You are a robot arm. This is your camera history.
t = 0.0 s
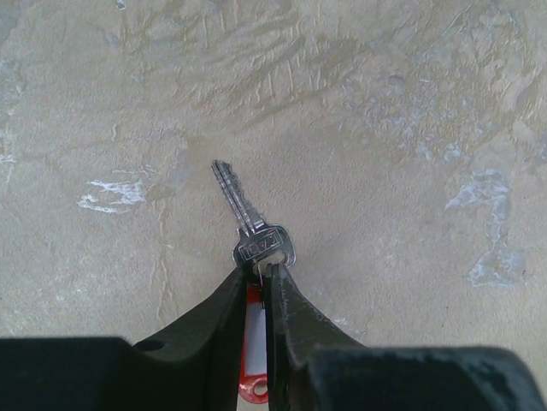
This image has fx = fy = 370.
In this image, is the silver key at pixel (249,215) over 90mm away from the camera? yes
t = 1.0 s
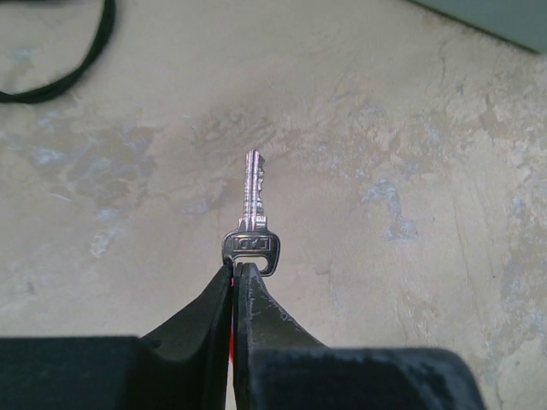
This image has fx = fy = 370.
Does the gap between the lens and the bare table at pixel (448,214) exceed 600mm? no
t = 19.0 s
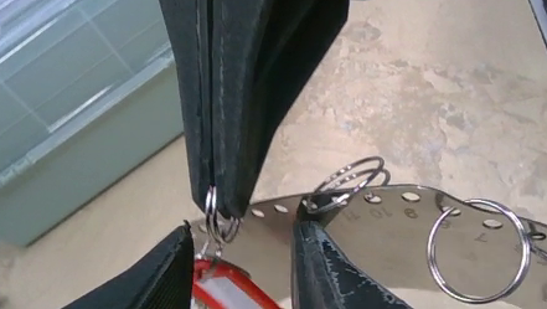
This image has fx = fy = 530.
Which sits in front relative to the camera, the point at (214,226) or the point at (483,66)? point at (214,226)
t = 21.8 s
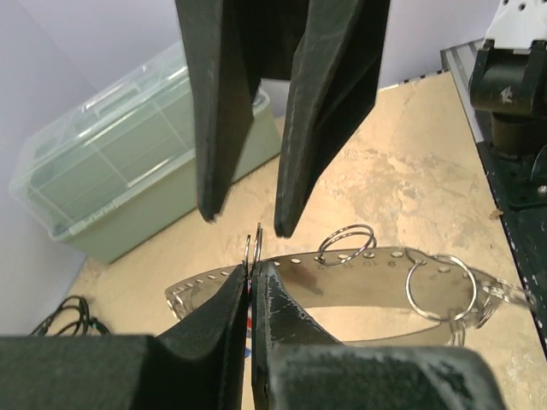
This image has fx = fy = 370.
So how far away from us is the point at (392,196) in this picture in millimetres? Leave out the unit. 514
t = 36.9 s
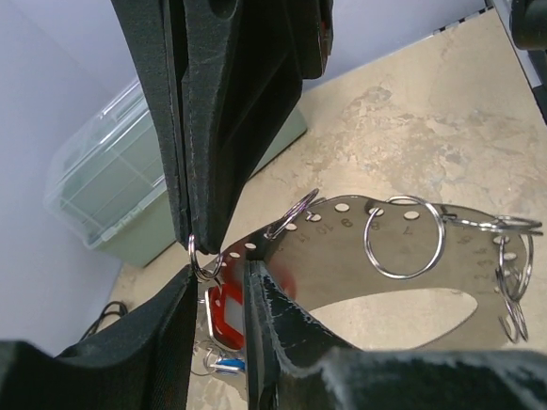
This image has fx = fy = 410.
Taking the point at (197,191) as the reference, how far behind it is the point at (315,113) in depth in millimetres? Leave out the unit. 591
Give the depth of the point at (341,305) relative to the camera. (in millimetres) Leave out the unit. 462
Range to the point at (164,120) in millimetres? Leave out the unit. 123
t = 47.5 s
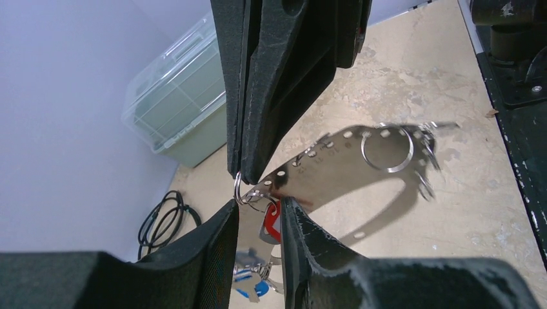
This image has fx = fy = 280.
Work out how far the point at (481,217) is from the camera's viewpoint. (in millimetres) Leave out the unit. 331
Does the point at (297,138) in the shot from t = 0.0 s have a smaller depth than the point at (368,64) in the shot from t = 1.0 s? yes
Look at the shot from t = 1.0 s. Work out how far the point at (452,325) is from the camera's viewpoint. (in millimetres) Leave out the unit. 302
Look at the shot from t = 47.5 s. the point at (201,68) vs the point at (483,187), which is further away point at (201,68)
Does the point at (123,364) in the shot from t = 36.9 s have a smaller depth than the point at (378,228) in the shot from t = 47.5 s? yes
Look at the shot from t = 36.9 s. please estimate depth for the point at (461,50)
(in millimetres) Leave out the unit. 605
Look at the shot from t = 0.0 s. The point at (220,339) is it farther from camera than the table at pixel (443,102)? no
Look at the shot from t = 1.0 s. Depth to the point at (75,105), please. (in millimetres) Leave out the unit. 313
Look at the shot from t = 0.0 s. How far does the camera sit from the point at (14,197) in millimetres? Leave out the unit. 139
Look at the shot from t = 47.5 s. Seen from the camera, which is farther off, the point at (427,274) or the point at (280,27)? point at (280,27)
